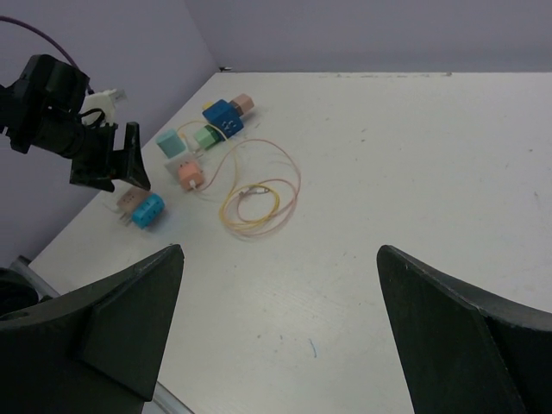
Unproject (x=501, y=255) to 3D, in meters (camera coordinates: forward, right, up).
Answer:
(0.398, 0.260, -0.052)

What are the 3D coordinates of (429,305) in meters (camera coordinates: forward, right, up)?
(0.095, 0.042, -0.026)

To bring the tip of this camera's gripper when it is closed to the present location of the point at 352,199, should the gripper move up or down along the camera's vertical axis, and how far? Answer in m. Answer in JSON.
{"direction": "up", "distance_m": 0.038}

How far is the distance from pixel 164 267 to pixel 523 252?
0.421 metres

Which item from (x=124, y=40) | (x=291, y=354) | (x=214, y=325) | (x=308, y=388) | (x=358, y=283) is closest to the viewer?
(x=308, y=388)

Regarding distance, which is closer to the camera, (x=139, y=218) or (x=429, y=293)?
(x=429, y=293)

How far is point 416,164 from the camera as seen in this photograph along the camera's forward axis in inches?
20.80

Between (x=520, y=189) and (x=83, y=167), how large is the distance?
64.2cm

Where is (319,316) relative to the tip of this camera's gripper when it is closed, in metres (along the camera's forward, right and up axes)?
(0.281, 0.048, -0.114)

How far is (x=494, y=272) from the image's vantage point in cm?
38.9

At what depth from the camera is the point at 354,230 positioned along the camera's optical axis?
1.615 feet

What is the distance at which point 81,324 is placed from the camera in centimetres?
7.7

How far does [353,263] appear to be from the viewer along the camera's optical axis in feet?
1.508

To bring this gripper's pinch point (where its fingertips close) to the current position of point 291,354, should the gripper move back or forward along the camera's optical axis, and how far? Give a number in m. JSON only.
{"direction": "forward", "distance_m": 0.262}

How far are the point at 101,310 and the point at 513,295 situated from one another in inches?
16.43

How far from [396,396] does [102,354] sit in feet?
1.135

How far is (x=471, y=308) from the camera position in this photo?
0.255ft

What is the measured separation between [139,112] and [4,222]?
0.392 metres

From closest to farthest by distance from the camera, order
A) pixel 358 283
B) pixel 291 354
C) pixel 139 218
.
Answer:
pixel 291 354
pixel 358 283
pixel 139 218

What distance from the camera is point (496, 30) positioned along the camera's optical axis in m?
0.574

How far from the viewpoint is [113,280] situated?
0.333 ft

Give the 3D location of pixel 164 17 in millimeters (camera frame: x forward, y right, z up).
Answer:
(876, -309, 508)

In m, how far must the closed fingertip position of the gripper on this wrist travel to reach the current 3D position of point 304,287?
0.326

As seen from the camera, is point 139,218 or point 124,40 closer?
point 139,218

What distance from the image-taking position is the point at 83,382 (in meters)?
0.078

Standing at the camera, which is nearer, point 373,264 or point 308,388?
point 308,388

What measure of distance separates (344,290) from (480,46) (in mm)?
516
